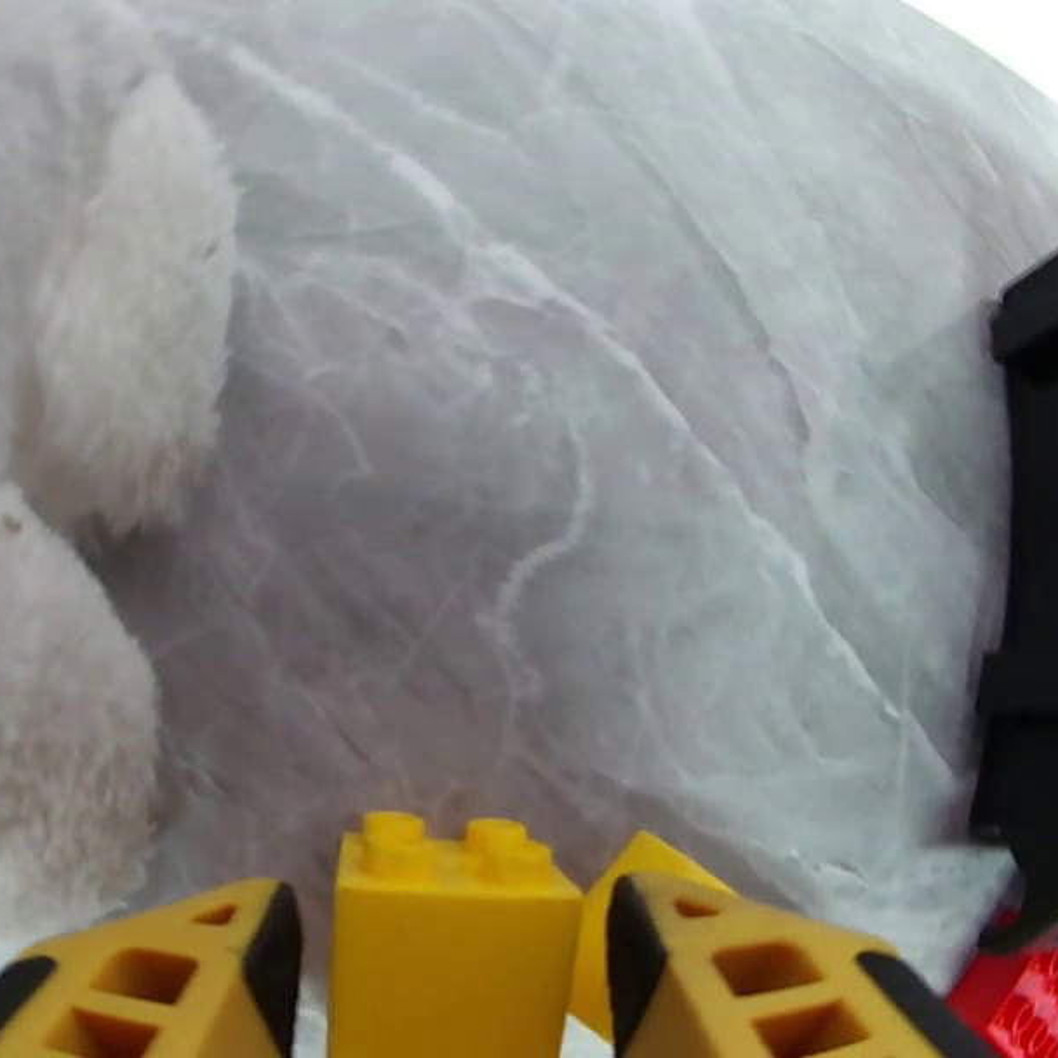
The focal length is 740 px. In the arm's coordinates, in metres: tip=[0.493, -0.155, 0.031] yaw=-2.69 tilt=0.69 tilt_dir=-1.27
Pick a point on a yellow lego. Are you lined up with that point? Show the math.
Yellow lego: at (448, 940)
Spot straight below the gripper: (474, 903)
Error right in the image ~ -0.006 m
Error up in the image ~ 0.001 m
Image right, in the arm's axes = (cos(yaw), sin(yaw)) = (cos(-2.69), sin(-2.69)) = (-0.900, -0.436)
Image up, in the arm's axes = (-sin(yaw), cos(yaw)) = (0.436, -0.900)
Move = error right * image right + error up * image up = -0.006 * (-0.900, -0.436) + 0.001 * (0.436, -0.900) = (0.006, 0.002) m
Goal = tip + move = (0.493, -0.155) + (0.006, 0.002) = (0.499, -0.153) m
Distance to move = sqrt(0.006**2 + 0.002**2) = 0.006 m
Lined up (within 0.02 m)? 0.006 < 0.02, so yes
